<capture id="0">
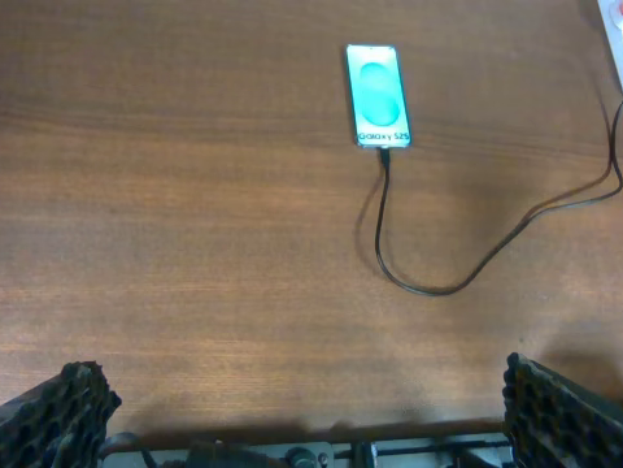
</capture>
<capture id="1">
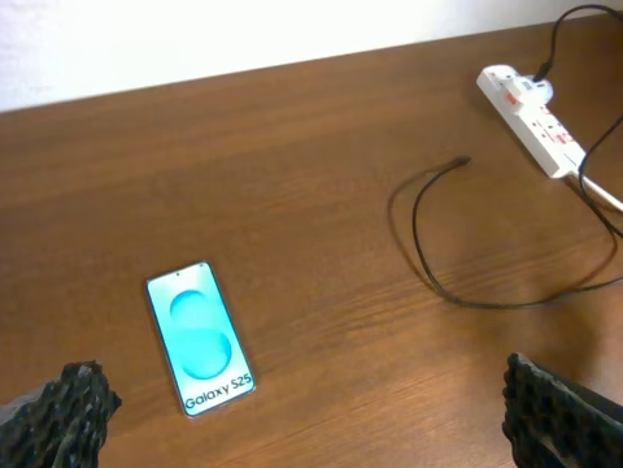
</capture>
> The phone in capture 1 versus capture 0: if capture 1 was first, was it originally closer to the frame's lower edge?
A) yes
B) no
A) yes
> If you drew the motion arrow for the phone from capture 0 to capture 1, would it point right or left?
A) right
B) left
B) left
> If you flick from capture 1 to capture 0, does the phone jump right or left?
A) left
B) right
B) right
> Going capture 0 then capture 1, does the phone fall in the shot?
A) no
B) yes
B) yes
